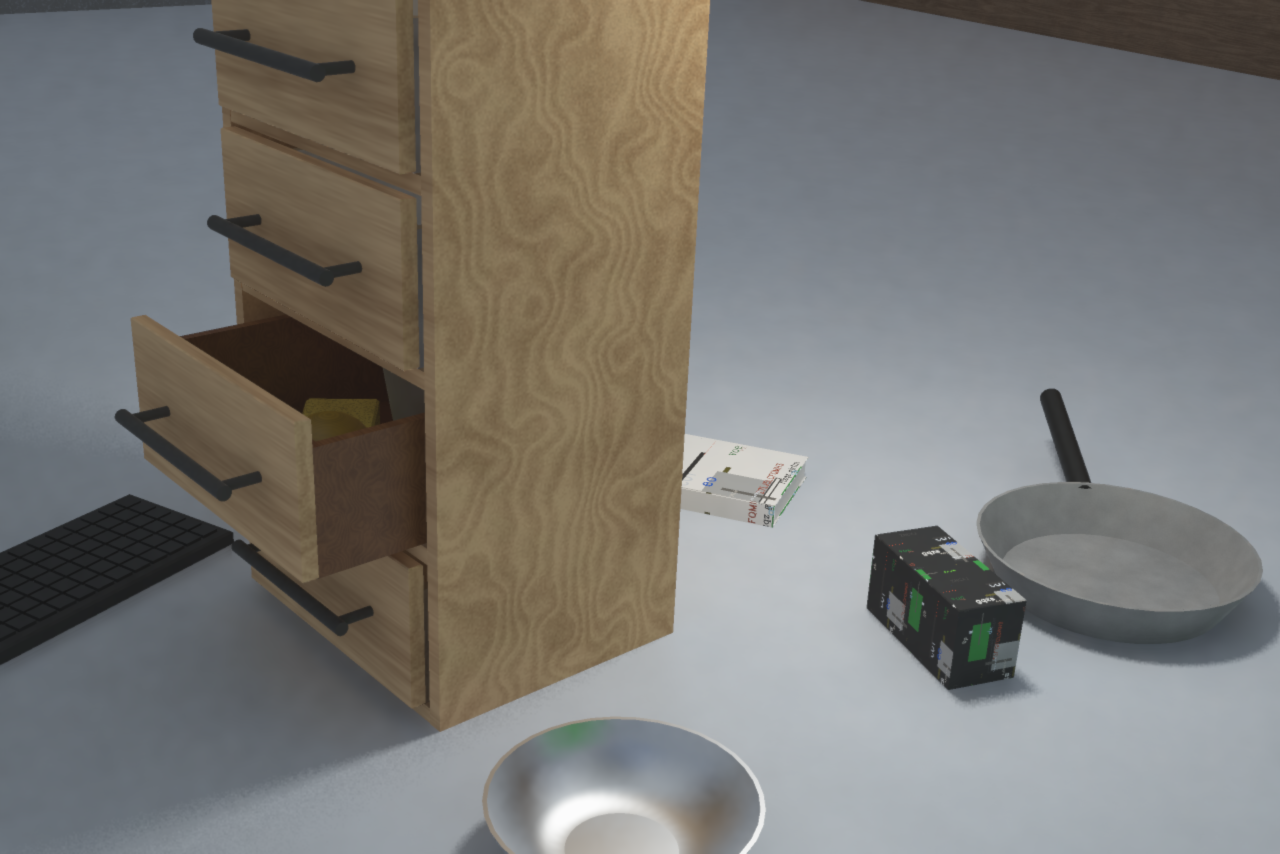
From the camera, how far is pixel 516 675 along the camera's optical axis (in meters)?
1.108

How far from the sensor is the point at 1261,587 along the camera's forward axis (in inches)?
52.21

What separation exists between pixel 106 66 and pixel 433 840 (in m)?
2.833

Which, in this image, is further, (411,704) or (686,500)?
(686,500)

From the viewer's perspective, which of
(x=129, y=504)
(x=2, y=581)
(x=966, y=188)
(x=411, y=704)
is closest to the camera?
(x=411, y=704)

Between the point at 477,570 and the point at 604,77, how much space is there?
34.9cm

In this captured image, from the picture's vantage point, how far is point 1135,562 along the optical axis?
1.351 metres

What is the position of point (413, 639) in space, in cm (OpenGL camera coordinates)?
(-16.0, -15.0, -105.4)

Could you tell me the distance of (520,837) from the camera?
0.947m

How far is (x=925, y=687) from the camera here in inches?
45.46

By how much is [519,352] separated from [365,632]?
0.835 feet

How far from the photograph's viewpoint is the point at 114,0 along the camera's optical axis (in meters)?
4.131

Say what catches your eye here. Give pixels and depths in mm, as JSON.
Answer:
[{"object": "box", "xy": [945, 606], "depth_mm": 1141}]

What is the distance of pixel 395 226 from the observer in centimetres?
93.8

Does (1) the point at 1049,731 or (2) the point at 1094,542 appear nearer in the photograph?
(1) the point at 1049,731

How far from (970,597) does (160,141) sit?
6.689ft

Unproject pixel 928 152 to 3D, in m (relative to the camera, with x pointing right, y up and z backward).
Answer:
(0.560, 0.533, -2.895)

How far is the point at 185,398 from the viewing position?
1049 mm
